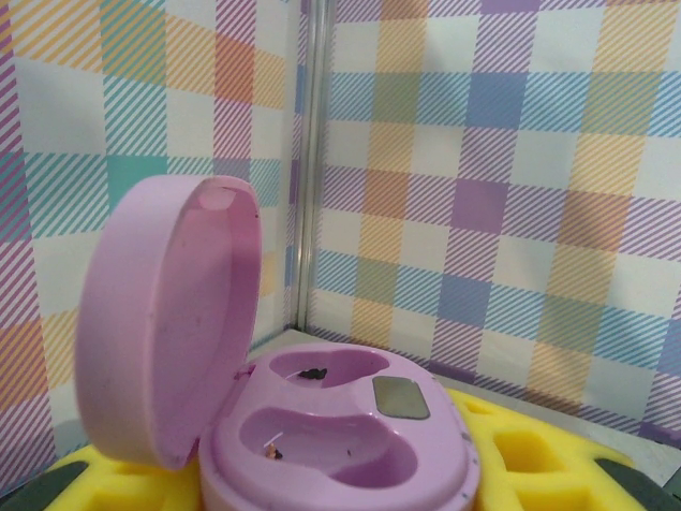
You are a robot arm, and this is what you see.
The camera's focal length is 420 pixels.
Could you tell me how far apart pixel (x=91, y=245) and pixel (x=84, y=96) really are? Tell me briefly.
16.7 centimeters or so.
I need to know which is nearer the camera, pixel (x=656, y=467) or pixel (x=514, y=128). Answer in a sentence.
Pixel (x=656, y=467) is nearer.
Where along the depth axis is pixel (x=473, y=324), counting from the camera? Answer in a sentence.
It's 78.3 centimeters away.
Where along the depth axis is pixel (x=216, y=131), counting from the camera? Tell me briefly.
63.6 centimeters from the camera.
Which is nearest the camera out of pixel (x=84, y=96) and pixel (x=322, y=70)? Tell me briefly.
pixel (x=84, y=96)
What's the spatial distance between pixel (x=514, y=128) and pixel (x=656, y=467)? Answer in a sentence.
I'd say 52.5 centimeters.
